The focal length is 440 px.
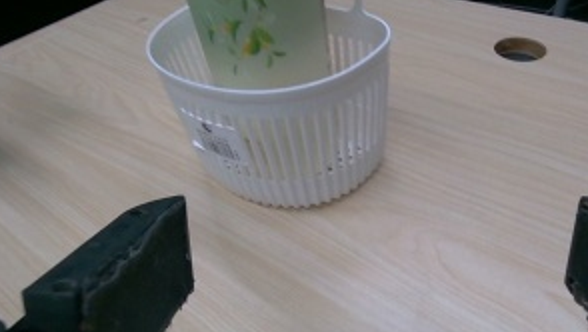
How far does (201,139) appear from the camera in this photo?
290 millimetres

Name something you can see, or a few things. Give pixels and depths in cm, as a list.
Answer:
- bottle (253,9): 23.2 cm

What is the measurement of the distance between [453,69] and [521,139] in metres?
0.115

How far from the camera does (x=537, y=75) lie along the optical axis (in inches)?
15.02

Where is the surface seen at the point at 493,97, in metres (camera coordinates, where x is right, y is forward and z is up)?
(0.174, 0.366, 0.061)

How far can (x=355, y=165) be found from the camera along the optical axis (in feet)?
0.959

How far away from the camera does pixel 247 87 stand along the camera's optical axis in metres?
0.263

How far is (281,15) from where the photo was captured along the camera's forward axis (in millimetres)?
236

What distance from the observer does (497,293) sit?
23.4 centimetres

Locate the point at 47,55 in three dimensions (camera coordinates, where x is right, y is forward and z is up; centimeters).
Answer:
(-28.9, 55.3, 13.1)

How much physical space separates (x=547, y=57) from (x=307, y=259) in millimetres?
315

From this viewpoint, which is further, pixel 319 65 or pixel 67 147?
pixel 67 147

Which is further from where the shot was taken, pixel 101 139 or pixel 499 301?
pixel 101 139

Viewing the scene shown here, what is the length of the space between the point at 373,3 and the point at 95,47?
0.340 m

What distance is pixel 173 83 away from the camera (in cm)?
26.2

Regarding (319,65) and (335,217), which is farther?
(335,217)

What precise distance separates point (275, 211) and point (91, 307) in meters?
0.246

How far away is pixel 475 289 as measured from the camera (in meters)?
0.238
